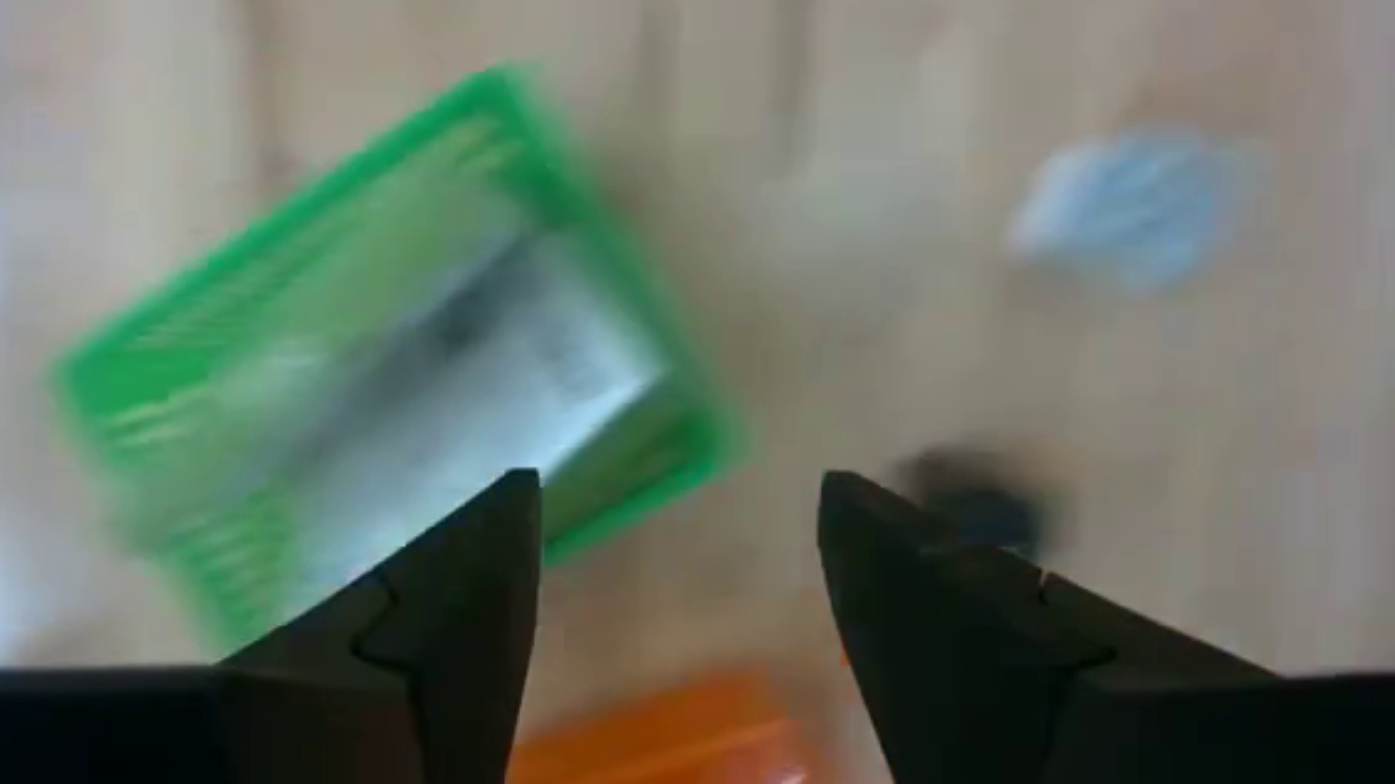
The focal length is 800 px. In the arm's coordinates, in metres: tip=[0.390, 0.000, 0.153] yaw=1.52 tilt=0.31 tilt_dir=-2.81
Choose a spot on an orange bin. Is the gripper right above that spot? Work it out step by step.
Orange bin: at (693, 745)
Going straight down, the gripper lands at: (700, 386)
Gap right in the image ≈ -0.001 m
Gap up in the image ≈ -0.111 m
Image right, in the arm's axes = (cos(yaw), sin(yaw)) = (cos(1.52), sin(1.52)) = (0.051, 0.999)
Image up, in the arm's axes = (-sin(yaw), cos(yaw)) = (-0.999, 0.051)
Move = gap right * image right + gap up * image up = -0.001 * (0.051, 0.999) + (-0.111) * (-0.999, 0.051) = (0.111, -0.007) m
Goal = tip + move = (0.390, 0.000) + (0.111, -0.007) = (0.501, -0.007) m
Length of the move = sqrt(0.111^2 + (-0.007)^2) = 0.111 m
Lined up (within 0.02 m)? 0.111 >= 0.02, so no
